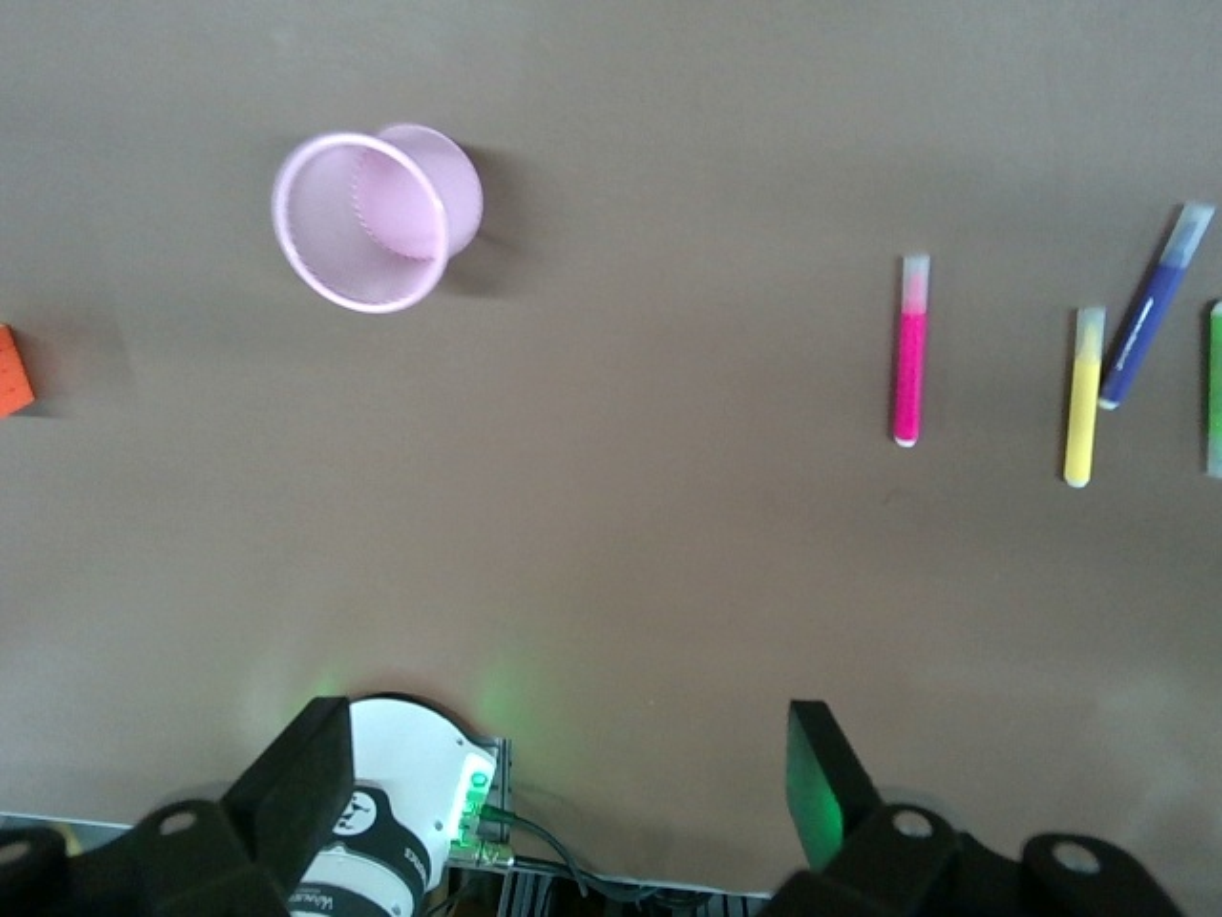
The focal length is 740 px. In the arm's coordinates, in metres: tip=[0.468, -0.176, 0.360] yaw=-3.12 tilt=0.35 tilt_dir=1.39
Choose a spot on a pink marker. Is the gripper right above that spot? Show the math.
Pink marker: pixel (913, 297)
Going straight down, the gripper lands at: (639, 329)
Gap right in the picture ≈ 0.175 m
Gap up in the picture ≈ 0.023 m
Picture right, in the arm's axes = (cos(yaw), sin(yaw)) = (cos(-3.12), sin(-3.12)) = (-1.000, -0.022)
Picture up, in the arm's axes = (-sin(yaw), cos(yaw)) = (0.022, -1.000)
Move = gap right × picture right + gap up × picture up = 0.175 × (-1.000, -0.022) + 0.023 × (0.022, -1.000) = (-0.174, -0.027) m
New position = tip + move = (0.468, -0.176) + (-0.174, -0.027) = (0.294, -0.203) m
Distance to move = √((-0.174)² + (-0.027)²) = 0.176 m
Lined up (within 0.02 m)? 0.176 ≥ 0.02, so no
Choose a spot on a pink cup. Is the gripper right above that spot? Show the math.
Pink cup: pixel (371, 211)
Going straight down, the gripper lands at: (639, 329)
Gap right in the picture ≈ -0.166 m
Gap up in the picture ≈ 0.080 m
Picture right, in the arm's axes = (cos(yaw), sin(yaw)) = (cos(-3.12), sin(-3.12)) = (-1.000, -0.022)
Picture up, in the arm's axes = (-sin(yaw), cos(yaw)) = (0.022, -1.000)
Move = gap right × picture right + gap up × picture up = -0.166 × (-1.000, -0.022) + 0.080 × (0.022, -1.000) = (0.168, -0.076) m
New position = tip + move = (0.468, -0.176) + (0.168, -0.076) = (0.636, -0.252) m
Distance to move = √(0.168² + (-0.076)²) = 0.184 m
Lined up (within 0.02 m)? 0.184 ≥ 0.02, so no
